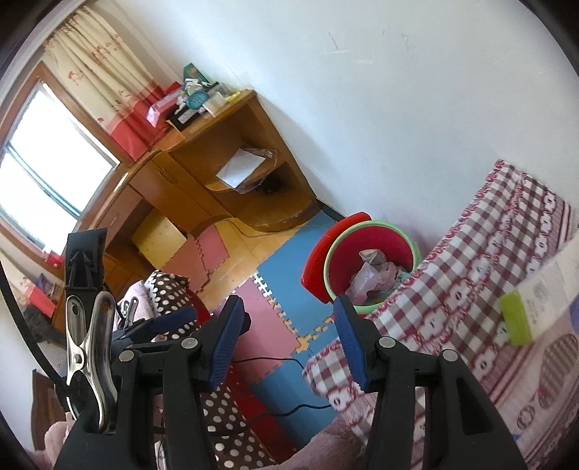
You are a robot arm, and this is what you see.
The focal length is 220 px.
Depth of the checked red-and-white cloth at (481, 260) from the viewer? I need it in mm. 170 mm
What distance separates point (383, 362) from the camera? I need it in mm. 68 mm
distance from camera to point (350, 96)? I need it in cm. 39.6 cm
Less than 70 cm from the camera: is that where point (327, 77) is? yes
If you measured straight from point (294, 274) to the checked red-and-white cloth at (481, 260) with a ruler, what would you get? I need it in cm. 104.4 cm
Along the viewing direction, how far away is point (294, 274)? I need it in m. 1.187 m
